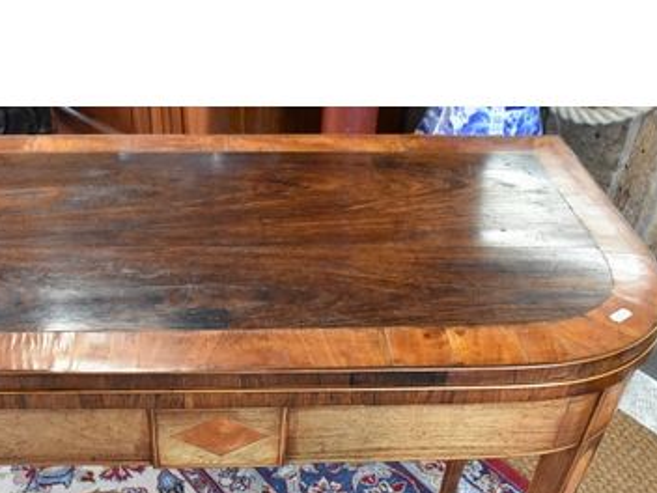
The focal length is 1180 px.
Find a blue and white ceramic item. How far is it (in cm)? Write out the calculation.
Location: (482, 120)
Edge pixels: (420, 122), (540, 120)
Span in pixels = √((540 - 420)² + (122 - 120)²) = 120 px
Real span ≈ 18.1 cm
Distance = focal length · real span / span in pixels = 1180 · 18.1 / 120 = 178.0 cm
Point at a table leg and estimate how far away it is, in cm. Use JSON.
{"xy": [562, 475], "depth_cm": 127.8}
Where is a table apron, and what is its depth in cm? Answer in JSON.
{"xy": [215, 434], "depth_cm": 120.4}
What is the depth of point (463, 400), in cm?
117.9
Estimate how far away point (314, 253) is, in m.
1.294
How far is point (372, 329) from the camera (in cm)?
119.3
